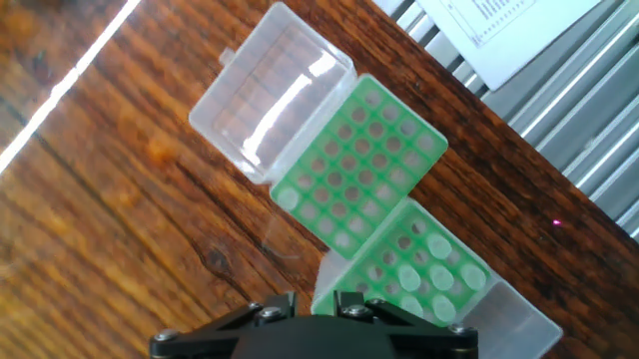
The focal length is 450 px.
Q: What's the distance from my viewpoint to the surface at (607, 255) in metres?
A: 0.482 meters
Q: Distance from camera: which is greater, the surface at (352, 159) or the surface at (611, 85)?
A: The surface at (611, 85)
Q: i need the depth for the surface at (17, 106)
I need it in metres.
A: 0.500 meters
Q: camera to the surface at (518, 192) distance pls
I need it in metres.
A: 0.481 meters
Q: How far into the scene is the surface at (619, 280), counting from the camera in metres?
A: 0.484 meters
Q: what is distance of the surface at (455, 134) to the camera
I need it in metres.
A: 0.479 meters
